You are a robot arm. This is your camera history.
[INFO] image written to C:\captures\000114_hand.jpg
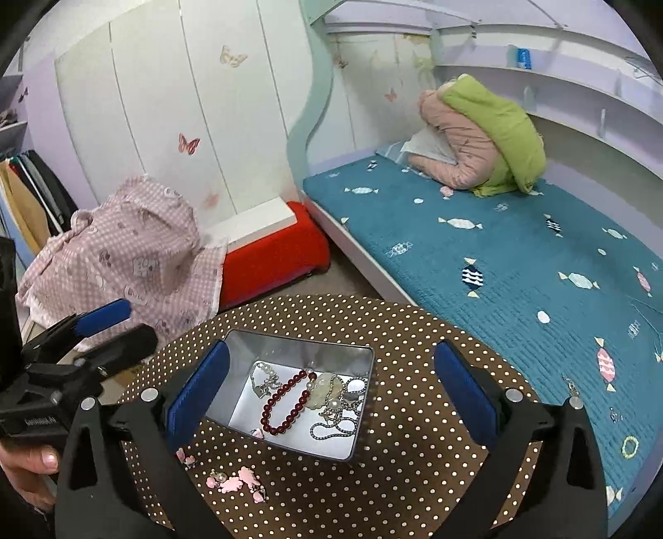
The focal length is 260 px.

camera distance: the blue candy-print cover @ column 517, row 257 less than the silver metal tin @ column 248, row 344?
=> No.
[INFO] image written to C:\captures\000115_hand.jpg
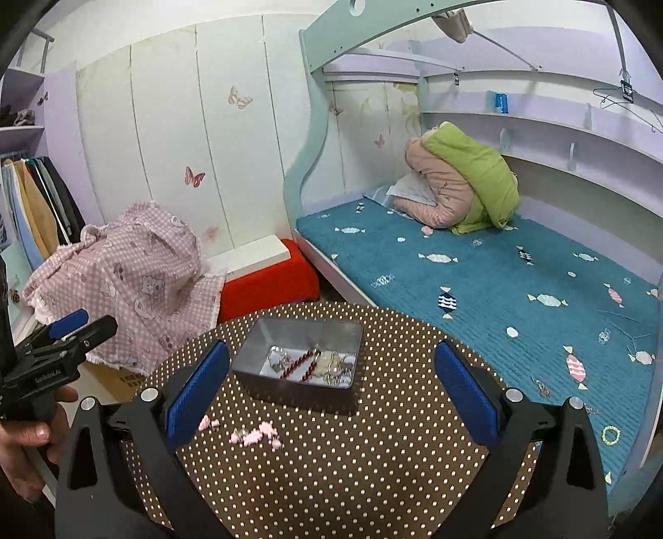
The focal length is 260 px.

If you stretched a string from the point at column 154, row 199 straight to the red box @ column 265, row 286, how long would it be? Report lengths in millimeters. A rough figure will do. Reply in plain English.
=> 829 millimetres or so.
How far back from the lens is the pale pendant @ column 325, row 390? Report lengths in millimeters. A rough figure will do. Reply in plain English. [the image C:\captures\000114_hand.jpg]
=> The depth is 231 millimetres.
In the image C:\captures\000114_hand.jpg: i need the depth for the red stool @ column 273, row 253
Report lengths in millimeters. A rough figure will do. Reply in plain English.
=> 1217 millimetres, roughly.
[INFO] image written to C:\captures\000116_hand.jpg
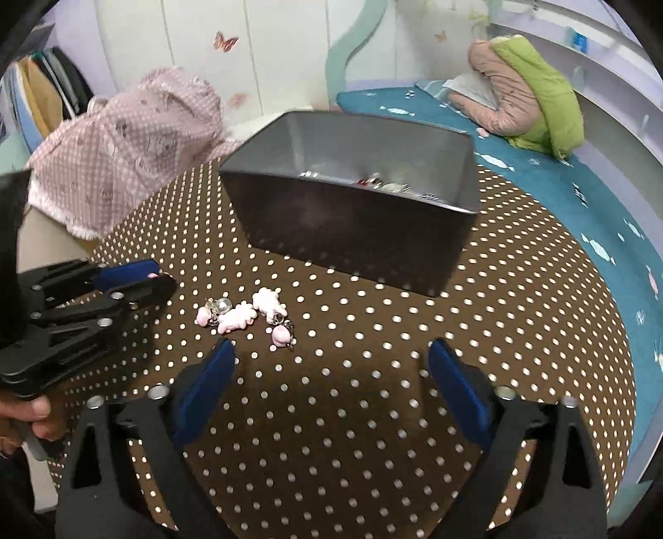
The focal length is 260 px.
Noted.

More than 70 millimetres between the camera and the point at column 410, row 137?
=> Yes.
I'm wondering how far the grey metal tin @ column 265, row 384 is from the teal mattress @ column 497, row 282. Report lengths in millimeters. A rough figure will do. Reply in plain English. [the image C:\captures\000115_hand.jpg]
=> approx 904 millimetres
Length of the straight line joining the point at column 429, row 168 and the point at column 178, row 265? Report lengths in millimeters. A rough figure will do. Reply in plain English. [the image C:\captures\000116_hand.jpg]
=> Close to 211 millimetres.
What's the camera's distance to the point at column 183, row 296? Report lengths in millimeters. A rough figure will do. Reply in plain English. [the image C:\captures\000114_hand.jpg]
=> It's roughly 964 millimetres from the lens.
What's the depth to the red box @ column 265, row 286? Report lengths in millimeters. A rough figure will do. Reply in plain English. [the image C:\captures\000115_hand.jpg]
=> It's about 1313 millimetres away.
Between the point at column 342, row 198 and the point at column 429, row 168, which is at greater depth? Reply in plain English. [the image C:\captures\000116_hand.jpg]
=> The point at column 429, row 168 sits farther back.
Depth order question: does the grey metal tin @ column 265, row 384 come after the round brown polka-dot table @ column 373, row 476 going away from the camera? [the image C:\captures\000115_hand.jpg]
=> Yes.
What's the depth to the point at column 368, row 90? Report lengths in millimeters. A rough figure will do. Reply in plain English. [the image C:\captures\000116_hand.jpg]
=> Estimated at 1175 millimetres.
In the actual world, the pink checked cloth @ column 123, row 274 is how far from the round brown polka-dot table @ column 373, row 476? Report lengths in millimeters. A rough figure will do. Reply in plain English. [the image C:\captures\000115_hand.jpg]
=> Roughly 886 millimetres.
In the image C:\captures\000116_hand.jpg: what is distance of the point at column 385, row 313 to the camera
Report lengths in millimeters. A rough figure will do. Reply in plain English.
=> Close to 146 millimetres.
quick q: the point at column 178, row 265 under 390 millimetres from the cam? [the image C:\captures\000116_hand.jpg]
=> Yes.
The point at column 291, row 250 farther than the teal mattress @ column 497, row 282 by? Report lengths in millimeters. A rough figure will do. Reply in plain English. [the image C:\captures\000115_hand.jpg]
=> The gap is 634 millimetres.
